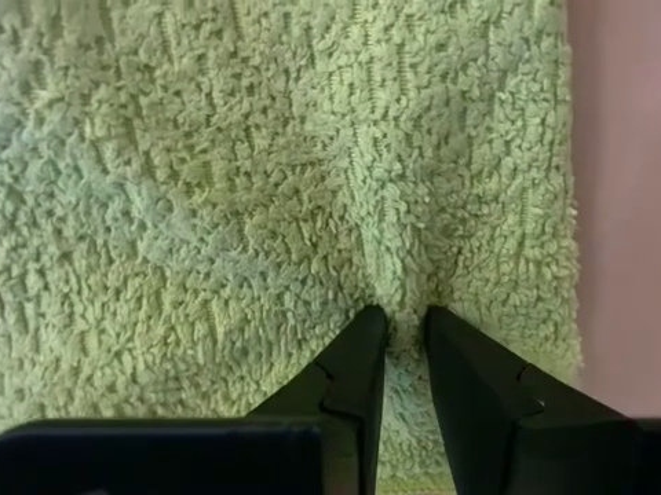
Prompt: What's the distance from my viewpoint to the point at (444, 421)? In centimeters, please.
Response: 8.7 cm

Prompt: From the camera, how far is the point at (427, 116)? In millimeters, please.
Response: 96 mm

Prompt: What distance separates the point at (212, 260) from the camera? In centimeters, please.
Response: 10.3 cm

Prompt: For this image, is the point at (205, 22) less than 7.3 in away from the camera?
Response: Yep

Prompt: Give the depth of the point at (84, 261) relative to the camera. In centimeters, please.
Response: 10.3 cm

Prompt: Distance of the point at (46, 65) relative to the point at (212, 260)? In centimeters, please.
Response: 5.1 cm

